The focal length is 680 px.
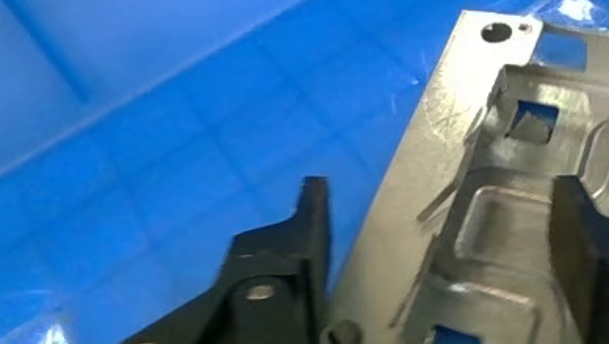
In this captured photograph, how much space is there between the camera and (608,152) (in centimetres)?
18.7

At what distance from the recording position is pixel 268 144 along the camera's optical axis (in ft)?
0.828

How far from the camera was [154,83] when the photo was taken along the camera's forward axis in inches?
11.44

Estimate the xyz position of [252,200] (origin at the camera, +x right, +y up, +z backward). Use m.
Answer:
(-0.017, -0.010, -0.238)

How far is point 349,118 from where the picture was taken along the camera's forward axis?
0.249m

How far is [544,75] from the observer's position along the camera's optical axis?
20.2 centimetres

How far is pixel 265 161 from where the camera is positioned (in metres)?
0.247

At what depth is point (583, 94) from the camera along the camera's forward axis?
19.6 centimetres

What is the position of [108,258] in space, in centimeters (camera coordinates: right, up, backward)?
(-6.5, -3.0, -24.1)

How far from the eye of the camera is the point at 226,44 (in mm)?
294

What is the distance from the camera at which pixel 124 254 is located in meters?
0.240
